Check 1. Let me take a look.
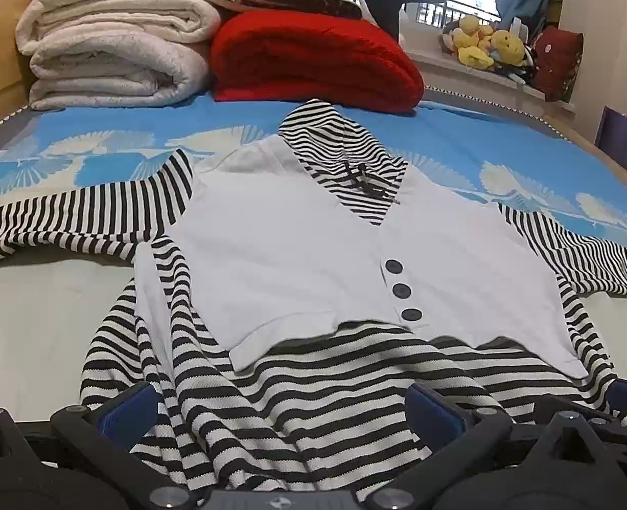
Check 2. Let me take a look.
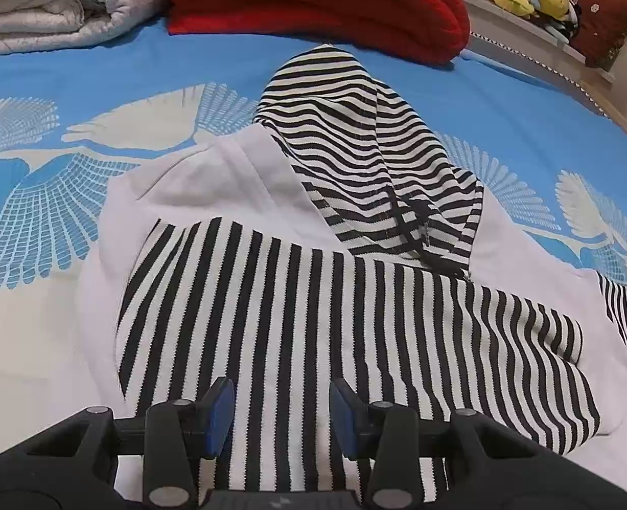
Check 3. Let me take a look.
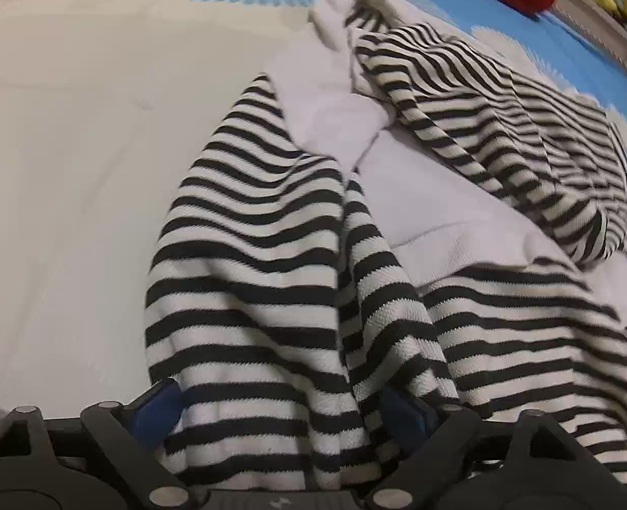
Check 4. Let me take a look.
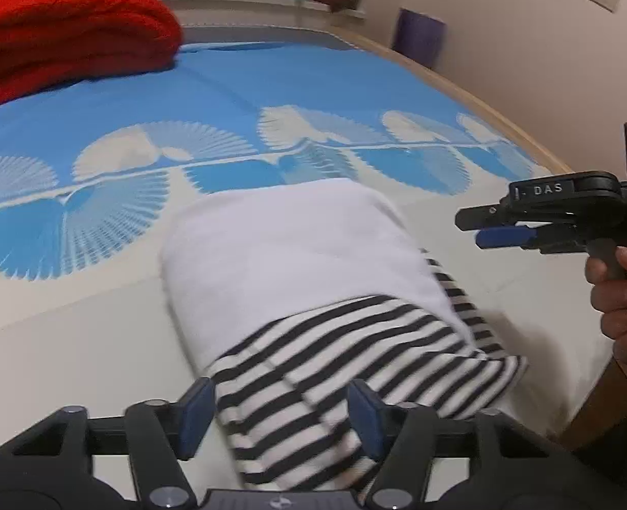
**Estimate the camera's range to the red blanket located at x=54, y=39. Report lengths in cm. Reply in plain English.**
I'd say 54.1cm.

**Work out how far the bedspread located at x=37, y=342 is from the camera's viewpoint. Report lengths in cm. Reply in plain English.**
Around 25.5cm.

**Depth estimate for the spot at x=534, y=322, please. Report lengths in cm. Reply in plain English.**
Depth: 43.0cm.

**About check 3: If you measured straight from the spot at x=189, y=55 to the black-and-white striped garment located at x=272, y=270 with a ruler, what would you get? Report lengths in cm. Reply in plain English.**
approx 21.1cm

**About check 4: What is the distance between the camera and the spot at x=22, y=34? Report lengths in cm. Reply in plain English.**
Estimated at 48.3cm.

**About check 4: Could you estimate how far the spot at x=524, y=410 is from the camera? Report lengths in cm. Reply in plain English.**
Roughly 32.8cm from the viewpoint.

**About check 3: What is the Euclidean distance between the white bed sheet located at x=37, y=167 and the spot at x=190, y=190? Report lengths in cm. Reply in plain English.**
10.7cm

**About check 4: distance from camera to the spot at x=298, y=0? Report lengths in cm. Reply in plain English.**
About 129.1cm.

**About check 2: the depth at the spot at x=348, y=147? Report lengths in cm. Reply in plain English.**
About 36.4cm from the camera.

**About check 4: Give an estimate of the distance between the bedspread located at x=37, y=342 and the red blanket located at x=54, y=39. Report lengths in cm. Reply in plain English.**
My estimate is 65.2cm.

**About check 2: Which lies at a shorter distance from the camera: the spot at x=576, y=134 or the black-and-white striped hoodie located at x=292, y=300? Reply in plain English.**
That would be the black-and-white striped hoodie located at x=292, y=300.

